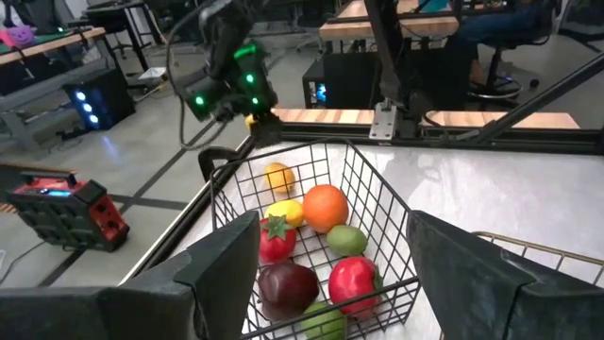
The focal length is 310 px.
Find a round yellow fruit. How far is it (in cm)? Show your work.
Location: (288, 208)
Edges: (270, 205), (303, 217)
Apparent size = sqrt((303 - 270)^2 + (217 - 205)^2) = 35 px
Actual size ≈ 5.4 cm
Distance = focal length * actual size / apparent size = 310 * 5.4 / 35 = 47.8 cm
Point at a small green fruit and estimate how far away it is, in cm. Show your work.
Location: (346, 240)
Edges: (327, 240), (367, 240)
Apparent size = 367 - 327 = 40 px
Actual size ≈ 5.7 cm
Distance = focal length * actual size / apparent size = 310 * 5.7 / 40 = 44.2 cm
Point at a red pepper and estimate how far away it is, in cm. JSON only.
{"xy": [355, 280], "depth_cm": 34.7}
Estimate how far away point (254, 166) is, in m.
0.685
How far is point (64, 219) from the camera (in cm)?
161.6
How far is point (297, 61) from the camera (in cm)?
436.5
